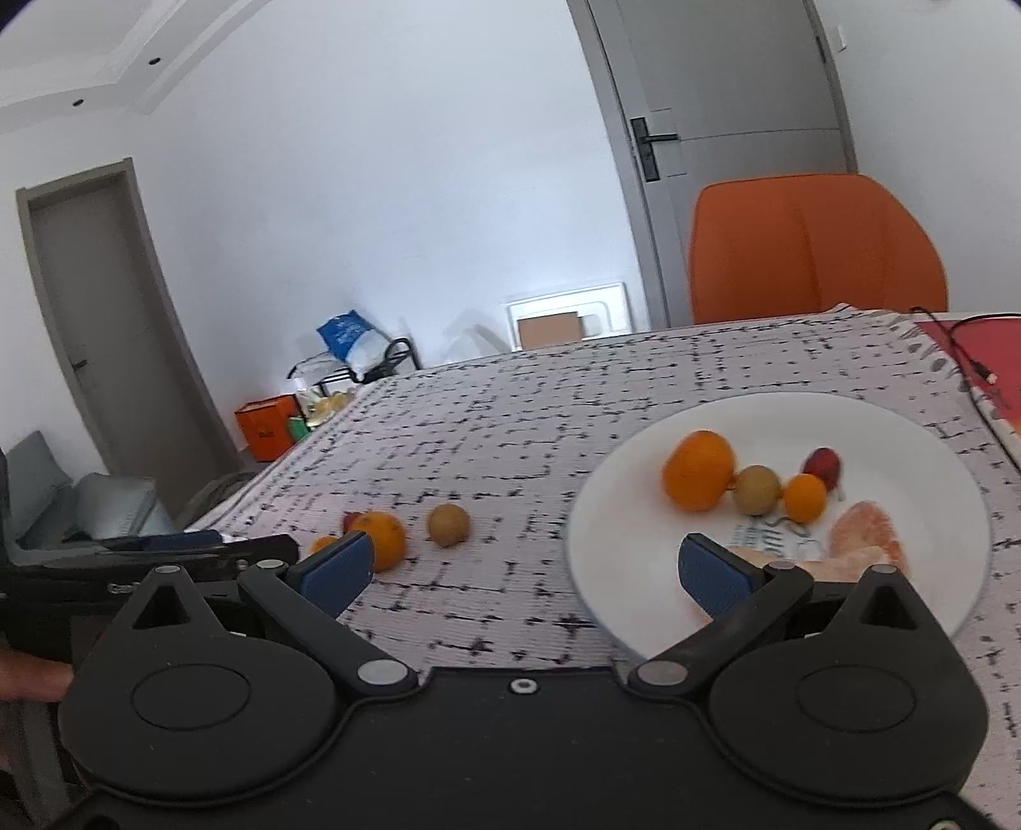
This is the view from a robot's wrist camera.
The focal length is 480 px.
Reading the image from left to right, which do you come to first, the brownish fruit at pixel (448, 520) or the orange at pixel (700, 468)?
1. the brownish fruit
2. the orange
1
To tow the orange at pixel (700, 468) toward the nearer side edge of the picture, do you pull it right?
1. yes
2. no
1
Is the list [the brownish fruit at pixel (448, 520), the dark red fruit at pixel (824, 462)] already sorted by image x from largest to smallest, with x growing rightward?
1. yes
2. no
2
